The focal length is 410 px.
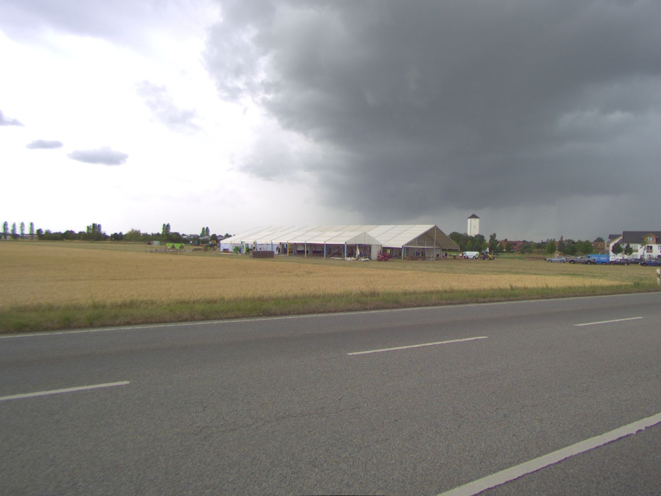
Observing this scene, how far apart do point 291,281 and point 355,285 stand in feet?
9.53

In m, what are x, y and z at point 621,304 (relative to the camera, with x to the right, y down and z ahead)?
(8.96, 1.65, 12.17)

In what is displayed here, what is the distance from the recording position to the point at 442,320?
8968 millimetres

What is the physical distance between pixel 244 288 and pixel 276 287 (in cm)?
116

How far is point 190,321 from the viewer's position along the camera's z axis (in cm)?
854

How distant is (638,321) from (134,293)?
538 inches

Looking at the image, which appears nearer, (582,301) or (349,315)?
(349,315)

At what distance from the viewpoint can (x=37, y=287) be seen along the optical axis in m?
13.8

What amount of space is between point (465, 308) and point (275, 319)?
5282 millimetres

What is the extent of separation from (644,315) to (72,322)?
42.9 ft

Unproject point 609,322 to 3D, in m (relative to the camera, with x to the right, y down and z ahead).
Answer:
(6.22, 1.60, 8.82)

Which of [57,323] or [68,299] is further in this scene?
[68,299]

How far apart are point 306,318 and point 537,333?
481 centimetres

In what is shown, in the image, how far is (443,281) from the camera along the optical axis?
19.3 metres

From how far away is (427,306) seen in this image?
1144 centimetres

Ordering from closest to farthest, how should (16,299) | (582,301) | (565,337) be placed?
1. (565,337)
2. (16,299)
3. (582,301)

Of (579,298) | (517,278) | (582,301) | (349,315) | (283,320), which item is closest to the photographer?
(283,320)

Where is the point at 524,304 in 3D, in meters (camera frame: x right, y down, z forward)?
(5.87, 1.63, 12.09)

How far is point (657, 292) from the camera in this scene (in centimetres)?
1658

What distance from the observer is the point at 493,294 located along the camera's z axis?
14022 millimetres

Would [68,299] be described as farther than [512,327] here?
Yes

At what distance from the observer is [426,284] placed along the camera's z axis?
1803 cm

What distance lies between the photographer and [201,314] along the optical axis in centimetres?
939
